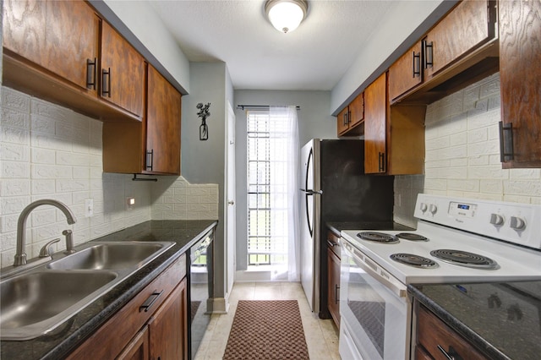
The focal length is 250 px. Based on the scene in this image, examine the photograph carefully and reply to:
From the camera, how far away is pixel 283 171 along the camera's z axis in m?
3.16

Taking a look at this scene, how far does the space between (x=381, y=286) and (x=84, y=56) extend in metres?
1.81

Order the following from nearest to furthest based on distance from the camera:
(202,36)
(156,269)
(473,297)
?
(473,297) < (156,269) < (202,36)

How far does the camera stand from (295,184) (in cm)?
315

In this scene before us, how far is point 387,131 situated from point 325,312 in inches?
67.1

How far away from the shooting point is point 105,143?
177 cm

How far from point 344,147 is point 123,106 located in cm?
177

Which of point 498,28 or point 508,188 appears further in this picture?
point 508,188

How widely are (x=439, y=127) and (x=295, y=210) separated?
1794 millimetres

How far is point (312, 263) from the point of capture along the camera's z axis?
7.82 ft

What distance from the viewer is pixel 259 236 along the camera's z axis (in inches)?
130

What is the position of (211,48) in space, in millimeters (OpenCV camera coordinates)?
(-519, -1162, 2250)

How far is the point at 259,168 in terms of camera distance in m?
3.28

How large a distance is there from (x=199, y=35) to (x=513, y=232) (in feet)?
7.78

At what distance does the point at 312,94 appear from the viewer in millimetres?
3283

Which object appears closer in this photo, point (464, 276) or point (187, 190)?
point (464, 276)

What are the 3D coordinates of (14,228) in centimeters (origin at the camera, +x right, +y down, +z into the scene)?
(-117, 22, 117)

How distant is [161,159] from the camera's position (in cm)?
204

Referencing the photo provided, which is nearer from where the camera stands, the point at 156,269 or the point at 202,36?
the point at 156,269

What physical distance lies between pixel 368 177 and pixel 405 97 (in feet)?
2.70

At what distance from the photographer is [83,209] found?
5.17ft

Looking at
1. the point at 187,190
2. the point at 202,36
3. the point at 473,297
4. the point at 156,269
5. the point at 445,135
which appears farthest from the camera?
the point at 187,190

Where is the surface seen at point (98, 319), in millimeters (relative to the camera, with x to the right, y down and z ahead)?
(-517, 418, 765)
